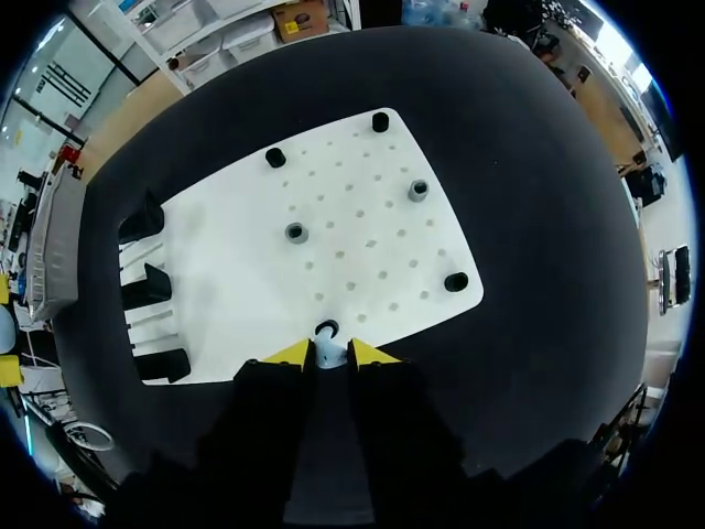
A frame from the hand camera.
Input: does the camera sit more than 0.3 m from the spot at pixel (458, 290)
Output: No
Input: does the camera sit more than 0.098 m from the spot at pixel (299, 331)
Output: Yes
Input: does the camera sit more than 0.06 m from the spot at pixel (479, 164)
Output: Yes
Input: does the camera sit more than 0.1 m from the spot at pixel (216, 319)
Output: Yes
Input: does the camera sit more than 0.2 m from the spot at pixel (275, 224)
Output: No
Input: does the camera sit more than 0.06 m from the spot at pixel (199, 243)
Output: Yes
